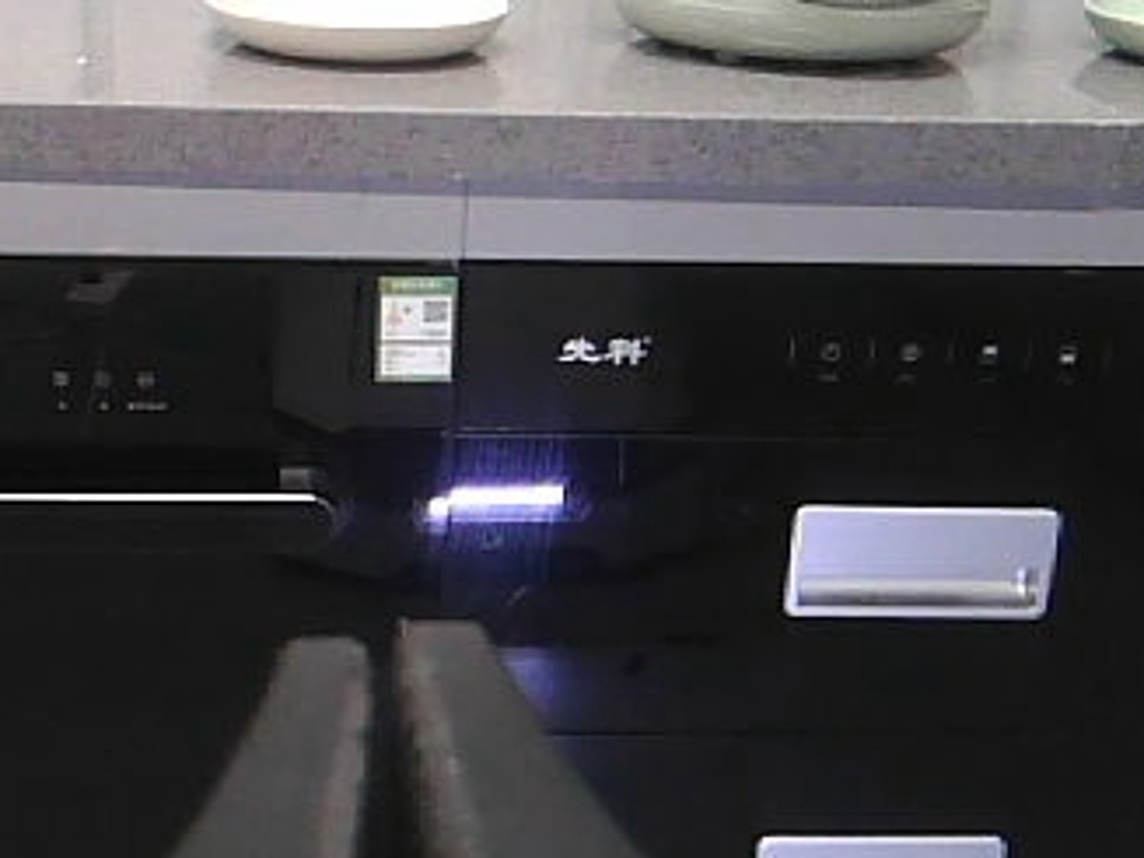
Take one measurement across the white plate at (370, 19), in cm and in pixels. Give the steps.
Physical span: about 17.2 cm
Edge pixels: (218, 19), (502, 19)
Span in the image = 502 - 218 = 284 px
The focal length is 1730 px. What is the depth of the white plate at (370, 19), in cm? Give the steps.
Depth = focal length * physical span / span in the image = 1730 * 17.2 / 284 = 104.8 cm
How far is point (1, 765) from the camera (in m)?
1.069
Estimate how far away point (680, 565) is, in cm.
105.5
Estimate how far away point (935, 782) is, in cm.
111.6
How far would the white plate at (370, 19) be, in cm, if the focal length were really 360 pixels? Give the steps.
Depth = focal length * physical span / span in the image = 360 * 17.2 / 284 = 21.8 cm
